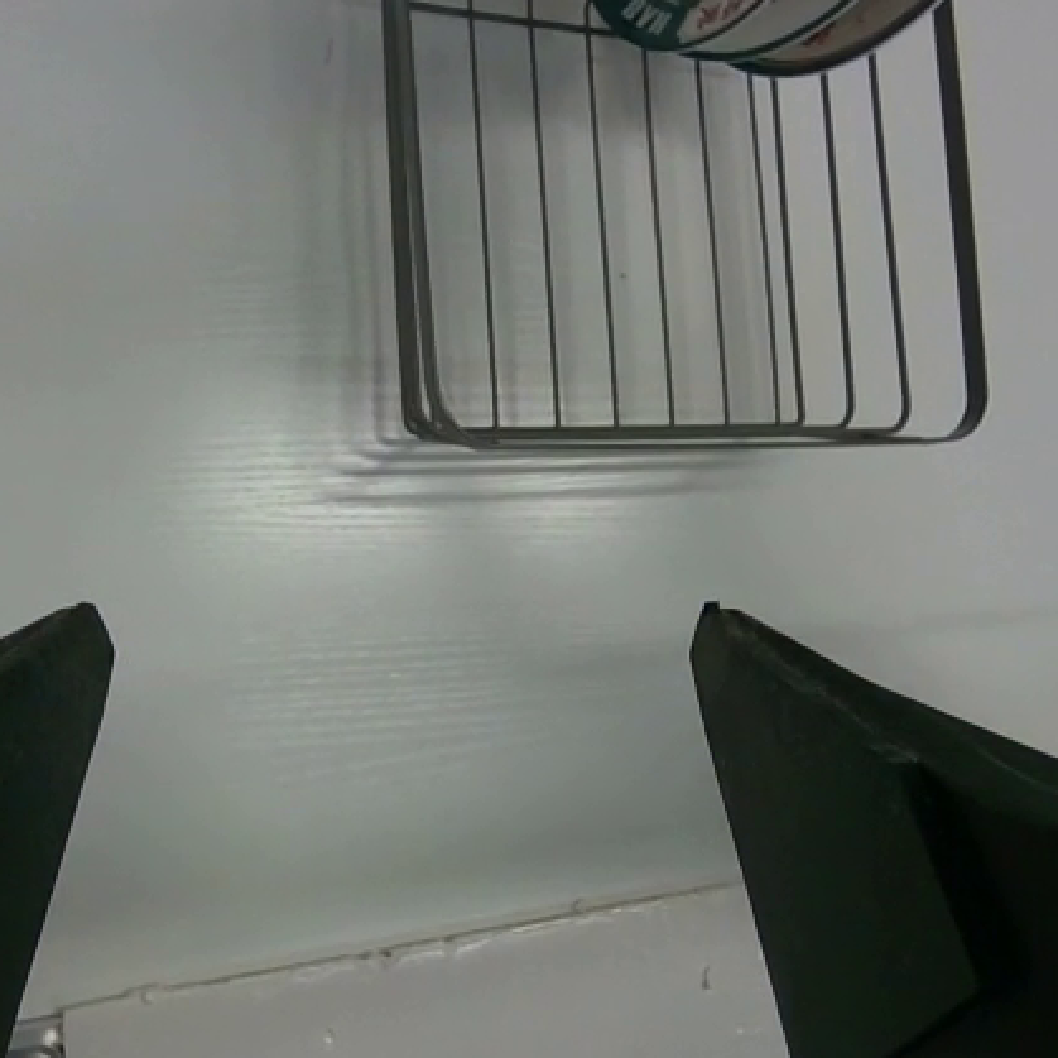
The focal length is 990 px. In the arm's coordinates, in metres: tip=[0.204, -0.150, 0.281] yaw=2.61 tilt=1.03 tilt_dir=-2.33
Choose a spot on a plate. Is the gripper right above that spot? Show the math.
Plate: at (872, 23)
Where the gripper would land: (186, 628)
Error right in the picture ≈ 0.255 m
Error up in the picture ≈ 0.244 m
Picture right, in the arm's axes = (cos(yaw), sin(yaw)) = (cos(2.61), sin(2.61)) = (-0.862, 0.507)
Picture up, in the arm's axes = (-sin(yaw), cos(yaw)) = (-0.507, -0.862)
Move = error right × picture right + error up × picture up = 0.255 × (-0.862, 0.507) + 0.244 × (-0.507, -0.862) = (-0.344, -0.081) m
New position = tip + move = (0.204, -0.150) + (-0.344, -0.081) = (-0.140, -0.231) m
Distance to move = √((-0.344)² + (-0.081)²) = 0.353 m
Lined up (within 0.02 m)? 0.353 ≥ 0.02, so no
